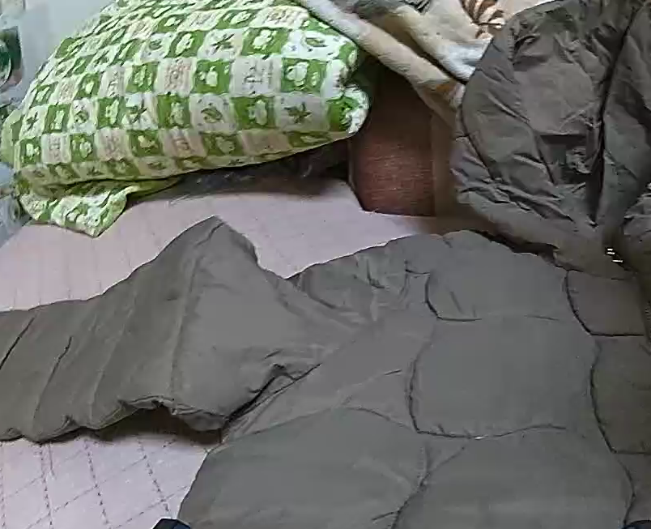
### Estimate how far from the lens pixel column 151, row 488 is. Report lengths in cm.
23.8 cm.

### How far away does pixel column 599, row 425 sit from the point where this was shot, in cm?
20.8 cm.

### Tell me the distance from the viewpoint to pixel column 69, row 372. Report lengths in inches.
11.8 in.

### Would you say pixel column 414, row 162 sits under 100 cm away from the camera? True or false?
True.

